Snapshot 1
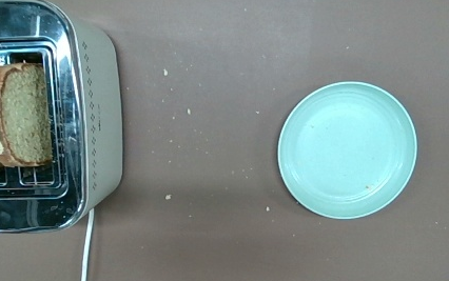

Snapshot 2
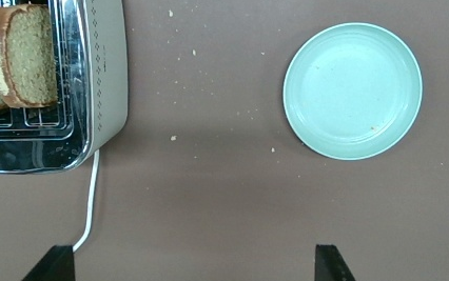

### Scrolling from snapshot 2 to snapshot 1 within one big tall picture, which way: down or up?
up

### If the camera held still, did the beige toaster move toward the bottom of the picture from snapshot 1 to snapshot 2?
no

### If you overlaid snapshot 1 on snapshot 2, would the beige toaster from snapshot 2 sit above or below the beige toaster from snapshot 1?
above

